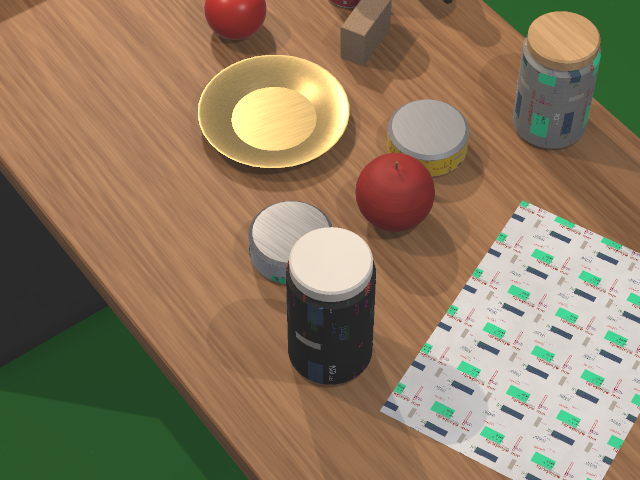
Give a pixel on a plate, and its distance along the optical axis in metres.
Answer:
[273,111], 1.718 metres

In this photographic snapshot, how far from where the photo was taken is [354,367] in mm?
1495

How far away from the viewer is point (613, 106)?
297.3 cm

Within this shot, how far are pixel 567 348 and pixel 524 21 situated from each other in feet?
5.47

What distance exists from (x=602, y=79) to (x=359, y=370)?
164.6cm

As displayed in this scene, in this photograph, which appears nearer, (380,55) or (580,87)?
(580,87)

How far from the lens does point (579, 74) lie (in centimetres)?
159.8

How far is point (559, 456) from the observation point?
1.47 metres

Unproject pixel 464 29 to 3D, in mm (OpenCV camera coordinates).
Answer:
(164, -238, 1798)

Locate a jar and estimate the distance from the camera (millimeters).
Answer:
(330,305), 1406 millimeters

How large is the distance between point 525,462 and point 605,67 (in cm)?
169.8

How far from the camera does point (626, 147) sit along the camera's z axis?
5.552 ft

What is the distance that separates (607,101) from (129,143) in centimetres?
149.3

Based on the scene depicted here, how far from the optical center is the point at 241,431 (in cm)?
148.2

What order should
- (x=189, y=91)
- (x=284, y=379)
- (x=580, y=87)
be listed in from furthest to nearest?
(x=189, y=91)
(x=580, y=87)
(x=284, y=379)

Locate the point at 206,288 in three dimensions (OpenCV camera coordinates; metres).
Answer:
(-0.113, 0.048, 1.581)

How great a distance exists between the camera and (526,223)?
1.63 meters

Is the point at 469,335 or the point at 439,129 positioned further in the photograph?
the point at 439,129

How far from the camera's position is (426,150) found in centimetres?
164.4
